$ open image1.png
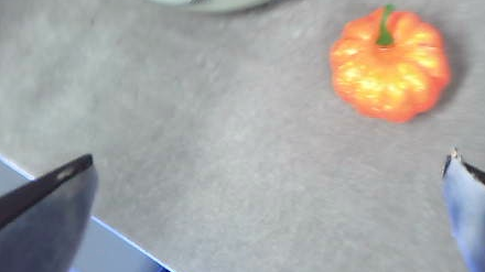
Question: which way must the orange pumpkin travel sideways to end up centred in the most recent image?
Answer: Left.

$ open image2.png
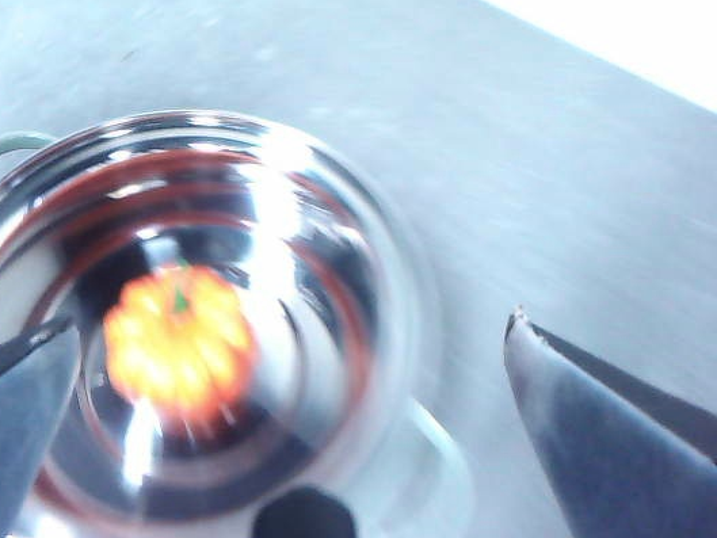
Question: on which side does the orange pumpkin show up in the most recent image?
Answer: Left.

